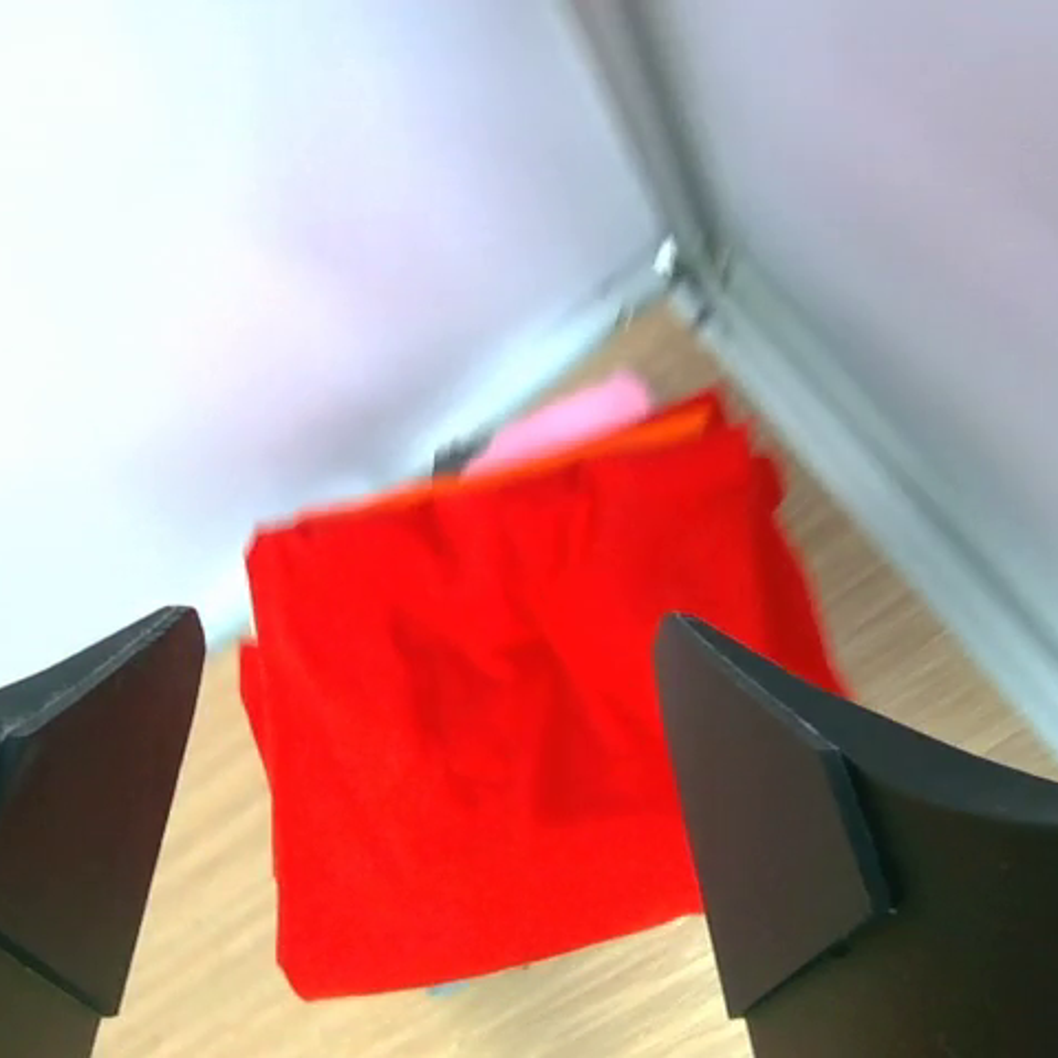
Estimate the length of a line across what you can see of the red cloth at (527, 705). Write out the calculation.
Actual size: about 20.1 cm
Edge pixels: (469, 487), (591, 942)
Size in the image = sqrt((591 - 469)^2 + (942 - 487)^2) = 471 px
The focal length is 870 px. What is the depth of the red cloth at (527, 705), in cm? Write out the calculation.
Distance = focal length * actual size / size in the image = 870 * 20.1 / 471 = 37.1 cm
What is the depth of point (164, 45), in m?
0.269
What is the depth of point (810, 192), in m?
0.311
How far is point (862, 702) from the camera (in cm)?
41.0
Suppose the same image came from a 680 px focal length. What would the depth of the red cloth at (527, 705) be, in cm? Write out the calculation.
Distance = focal length * actual size / size in the image = 680 * 20.1 / 471 = 29.0 cm
